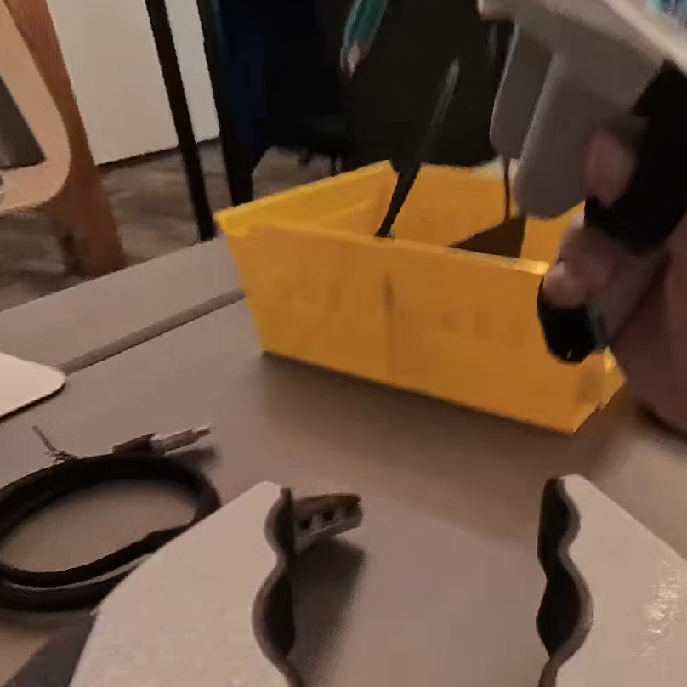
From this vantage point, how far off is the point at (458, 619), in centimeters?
~28cm.
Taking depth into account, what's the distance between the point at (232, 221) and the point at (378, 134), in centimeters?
~112cm.
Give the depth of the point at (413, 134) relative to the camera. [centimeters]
~165cm.
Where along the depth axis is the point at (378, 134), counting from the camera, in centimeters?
~161cm.
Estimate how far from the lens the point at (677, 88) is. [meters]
~0.20m.
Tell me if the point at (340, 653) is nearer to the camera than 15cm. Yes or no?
No.
